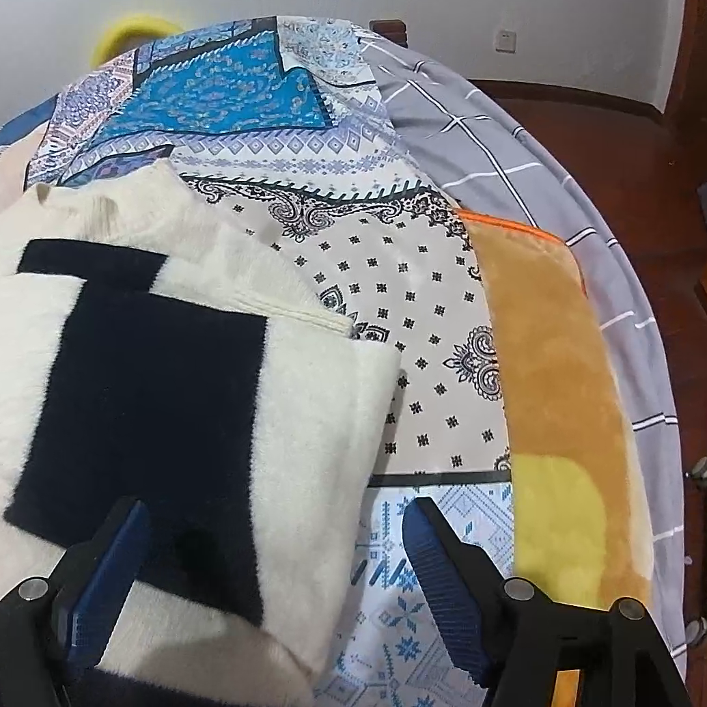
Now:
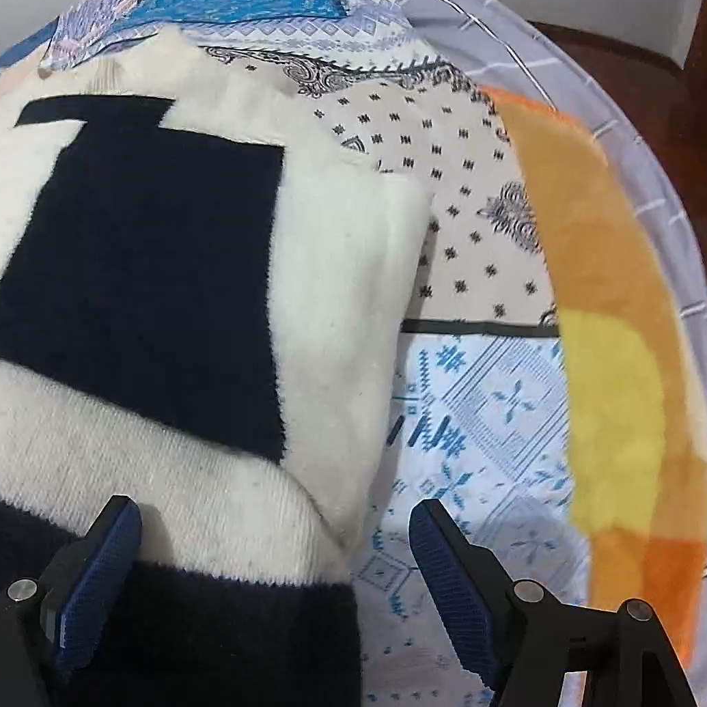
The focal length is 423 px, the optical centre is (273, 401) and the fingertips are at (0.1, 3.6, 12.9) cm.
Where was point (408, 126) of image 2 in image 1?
[384, 271]
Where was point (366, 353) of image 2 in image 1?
[332, 527]
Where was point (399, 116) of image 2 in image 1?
[377, 260]
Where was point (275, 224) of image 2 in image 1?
[257, 408]
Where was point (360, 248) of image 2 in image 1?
[331, 430]
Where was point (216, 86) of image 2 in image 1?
[205, 236]
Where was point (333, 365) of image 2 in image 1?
[303, 545]
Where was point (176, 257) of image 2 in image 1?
[172, 447]
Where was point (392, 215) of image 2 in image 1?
[361, 392]
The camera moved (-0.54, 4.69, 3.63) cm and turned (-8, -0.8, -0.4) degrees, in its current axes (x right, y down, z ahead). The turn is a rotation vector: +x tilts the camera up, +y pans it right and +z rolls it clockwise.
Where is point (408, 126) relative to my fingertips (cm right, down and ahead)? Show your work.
Same point in image 1: (384, 271)
Lens distortion: too large to triangulate
Estimated depth ≈ 20.2 cm
Right of the camera ≈ 8.0 cm
Down from the camera ≈ -16.3 cm
Offset = (right, down, depth) − fingertips = (8.0, -16.3, 20.2) − (0.1, 3.6, 12.9) = (7.9, -19.9, 7.3) cm
Would closing now pinch that exact spot? no
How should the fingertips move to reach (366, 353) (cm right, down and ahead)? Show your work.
Same point in image 1: (332, 527)
Lens distortion: small
Without the rotation = (332, 527) rotated by (8, 0.8, 0.4) degrees = (335, 465)
Disparity in y = 465 − 353 = 112 px
Pixels from centre = 465 − 401 = 64 px
Depth = (focal length × move down − pixels from centre × move ahead) / disparity = (423 × 4.69 − 64 × 3.63) / 112 = (1983.87 − 232.32) / 112 = 1751.55 / 112 = 15.6 cm
Right of the camera = (x − centre x) × depth / focal length = (366 − 273) × 15.6 / 423 = 3.4 cm
Down from the camera = (y − centre y) × depth / focal length = (353 − 401) × 15.6 / 423 = -1.8 cm
Offset = (right, down, depth) − fingertips = (3.4, -1.8, 15.6) − (0.1, 3.6, 12.9) = (3.3, -5.4, 2.7) cm
Would closing now pinch that exact spot? no
